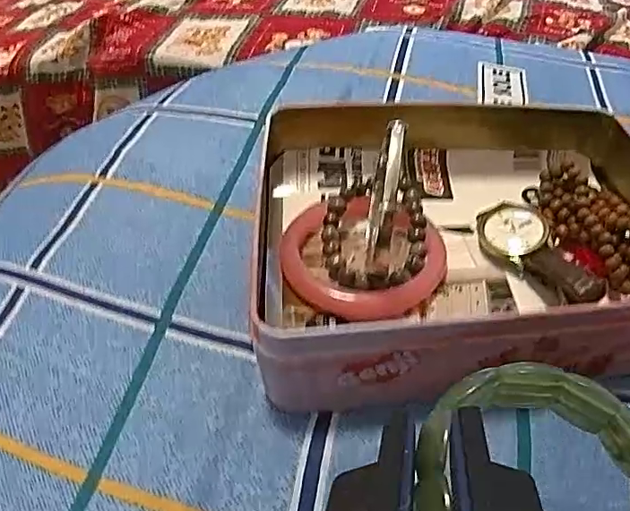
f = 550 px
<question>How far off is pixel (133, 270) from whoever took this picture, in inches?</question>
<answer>10.0 inches.</answer>
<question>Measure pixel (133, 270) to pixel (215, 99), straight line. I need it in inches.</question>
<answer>6.1 inches.</answer>
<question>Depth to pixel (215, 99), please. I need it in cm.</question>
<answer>35.9 centimeters.</answer>
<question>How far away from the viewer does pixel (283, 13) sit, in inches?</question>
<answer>20.3 inches.</answer>
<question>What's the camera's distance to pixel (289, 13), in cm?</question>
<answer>51.6 centimeters.</answer>
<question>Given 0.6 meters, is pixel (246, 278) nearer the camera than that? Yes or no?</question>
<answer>Yes.</answer>
